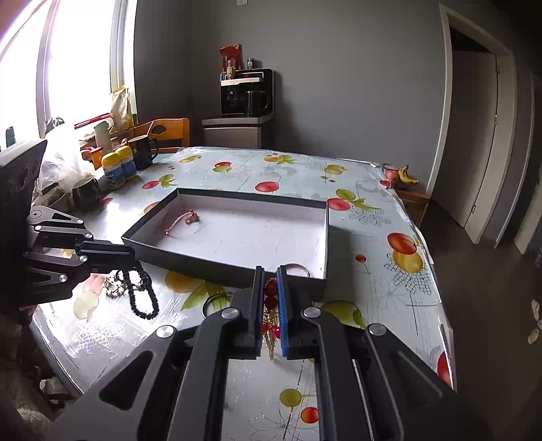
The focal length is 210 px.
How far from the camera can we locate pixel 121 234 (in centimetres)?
32.8

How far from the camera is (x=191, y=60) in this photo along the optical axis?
1.22 metres

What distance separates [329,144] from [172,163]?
1109 millimetres

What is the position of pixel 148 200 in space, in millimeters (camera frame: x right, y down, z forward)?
(-287, -54, 438)

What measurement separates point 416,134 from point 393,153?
24.7cm

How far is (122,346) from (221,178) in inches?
17.32

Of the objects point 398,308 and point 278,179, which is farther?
point 278,179

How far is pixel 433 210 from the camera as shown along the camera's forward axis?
5.906 ft

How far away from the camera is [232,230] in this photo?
0.33 metres

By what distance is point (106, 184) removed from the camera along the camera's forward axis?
1.588ft

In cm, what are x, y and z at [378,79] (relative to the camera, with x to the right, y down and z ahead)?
(73.7, -95.7, 100.2)

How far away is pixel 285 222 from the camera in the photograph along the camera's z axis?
0.35 meters

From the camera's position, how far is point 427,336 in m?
0.16

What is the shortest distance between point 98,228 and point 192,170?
1.079 ft

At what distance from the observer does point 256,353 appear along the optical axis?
0.215 ft

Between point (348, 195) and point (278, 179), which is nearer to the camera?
point (348, 195)

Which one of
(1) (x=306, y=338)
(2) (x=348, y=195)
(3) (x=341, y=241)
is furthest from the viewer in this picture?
(2) (x=348, y=195)
